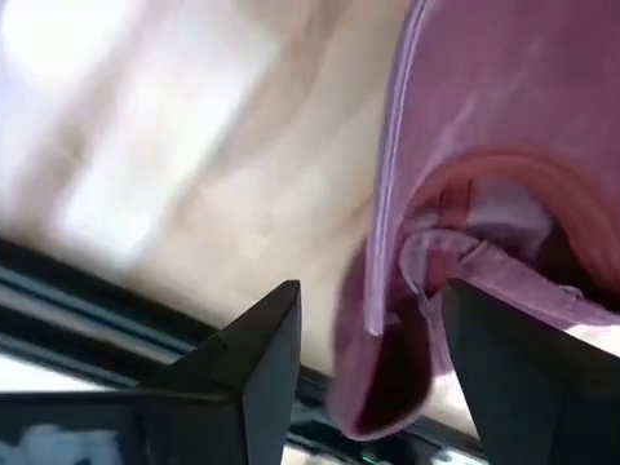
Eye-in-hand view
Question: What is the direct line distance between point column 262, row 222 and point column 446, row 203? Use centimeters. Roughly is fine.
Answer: 10

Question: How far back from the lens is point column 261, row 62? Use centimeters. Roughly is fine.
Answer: 19

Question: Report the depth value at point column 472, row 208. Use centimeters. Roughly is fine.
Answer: 22

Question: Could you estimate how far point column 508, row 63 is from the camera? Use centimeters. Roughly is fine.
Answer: 19

